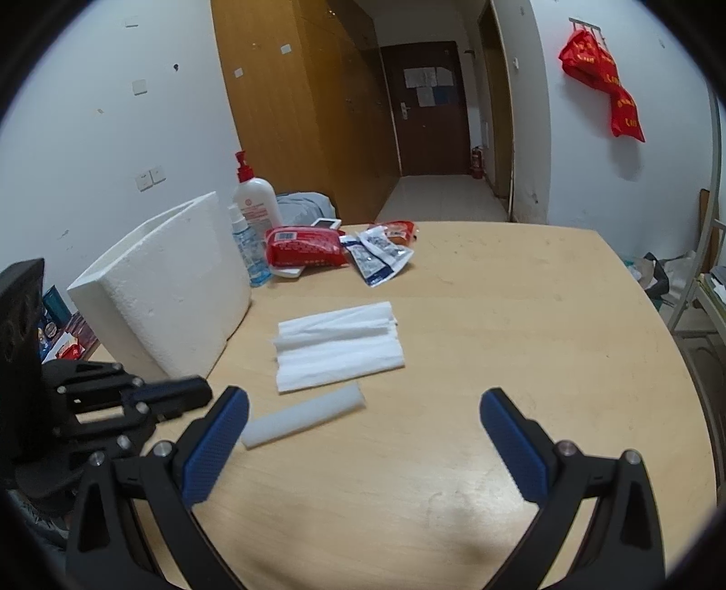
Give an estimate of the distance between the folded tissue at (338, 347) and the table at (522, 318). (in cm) Best guess: 19.0 cm.
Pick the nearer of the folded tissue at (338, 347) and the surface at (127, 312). the surface at (127, 312)
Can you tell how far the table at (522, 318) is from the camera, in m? That's 0.255 m.
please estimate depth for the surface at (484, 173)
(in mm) Close to 3123 mm.
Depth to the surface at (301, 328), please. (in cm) Approximately 26.7 cm.
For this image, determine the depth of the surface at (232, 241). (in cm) Approximately 30.5 cm.
